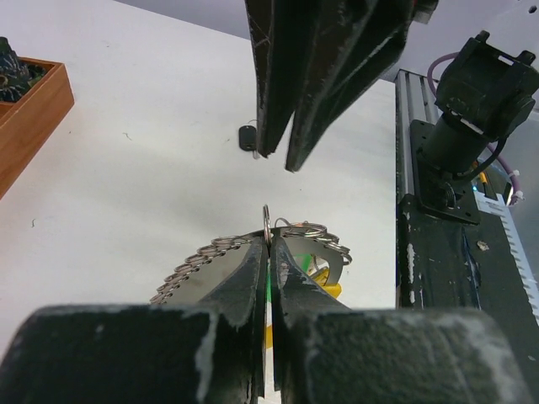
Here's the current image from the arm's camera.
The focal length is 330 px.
Operator: Looking at the image, is the wooden tray located at (29, 121) situated on the gripper's left or right?
Robot: Left.
Operator: Can you tell how far the wooden tray located at (29, 121) is from the camera, in cm?
Robot: 30.3 centimetres.
